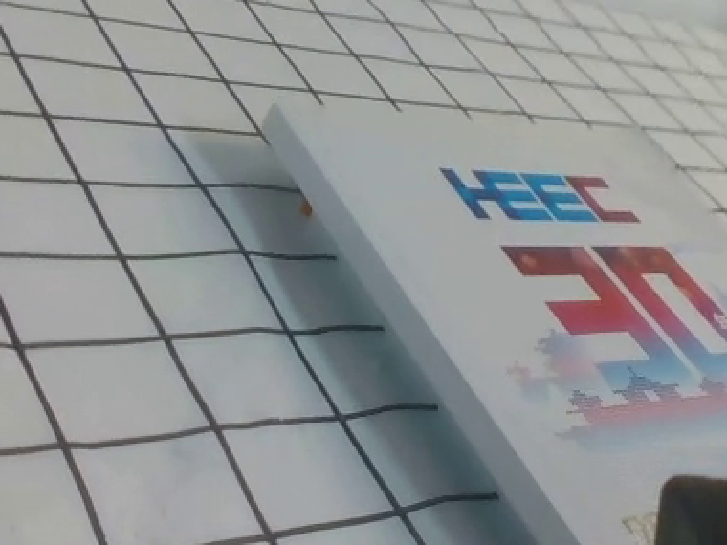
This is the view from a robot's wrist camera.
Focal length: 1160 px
Comparing the spot at (620, 85) and the spot at (626, 148), the more distant object is the spot at (620, 85).
Between the spot at (431, 270) and the spot at (140, 385), the more distant from the lens is the spot at (431, 270).
The spot at (31, 305) lies at roughly 350 millimeters from the camera.
In camera coordinates, the spot at (463, 521) has a depth of 355 millimeters.
